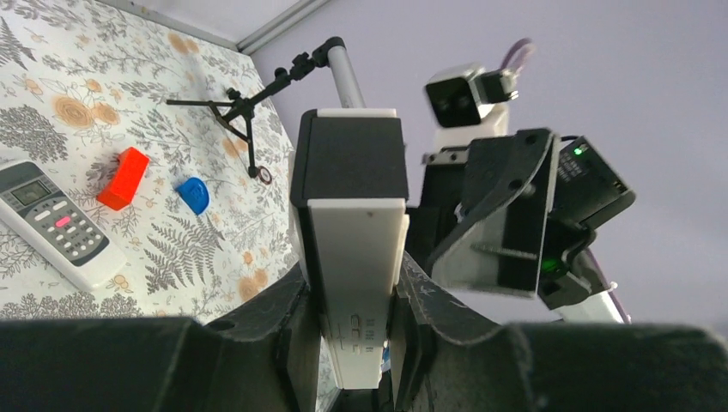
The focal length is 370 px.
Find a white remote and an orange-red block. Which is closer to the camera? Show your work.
White remote: pixel (39, 212), depth ≈ 33.1 cm
Orange-red block: pixel (114, 196), depth ≈ 40.1 cm
Comparison: 33.1 < 40.1
Closer to the camera: white remote
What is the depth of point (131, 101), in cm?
50.0
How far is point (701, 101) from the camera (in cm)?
68.5
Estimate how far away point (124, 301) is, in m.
0.384
